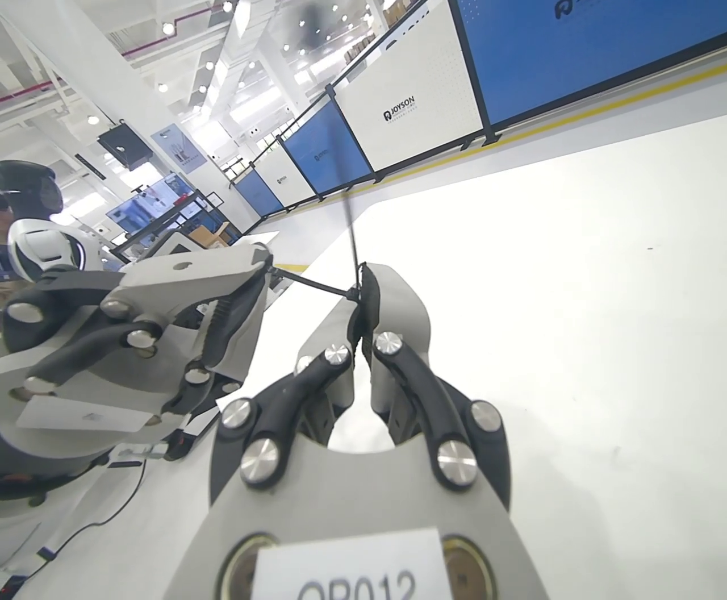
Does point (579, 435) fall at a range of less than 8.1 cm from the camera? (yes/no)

no

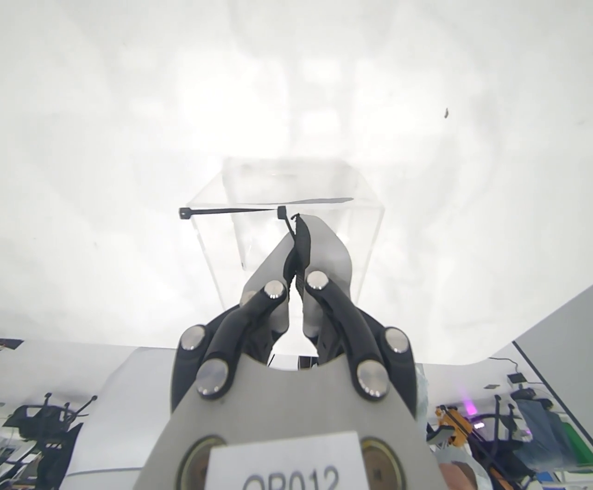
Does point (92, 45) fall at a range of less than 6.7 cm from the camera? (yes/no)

no

